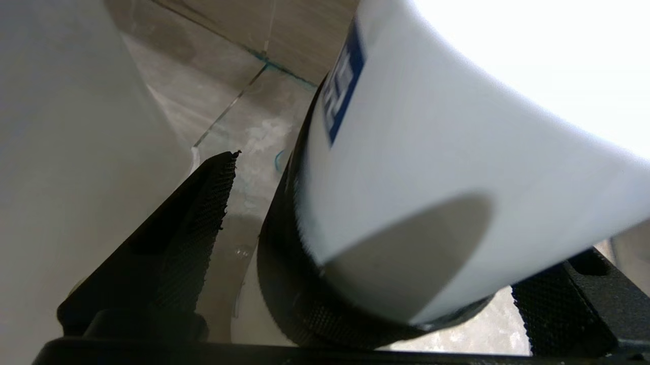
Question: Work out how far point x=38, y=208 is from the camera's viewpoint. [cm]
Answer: 13.6

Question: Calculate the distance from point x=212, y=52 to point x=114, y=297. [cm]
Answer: 34.0

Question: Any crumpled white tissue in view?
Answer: no

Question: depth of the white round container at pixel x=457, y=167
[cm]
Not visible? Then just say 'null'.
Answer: 4.9

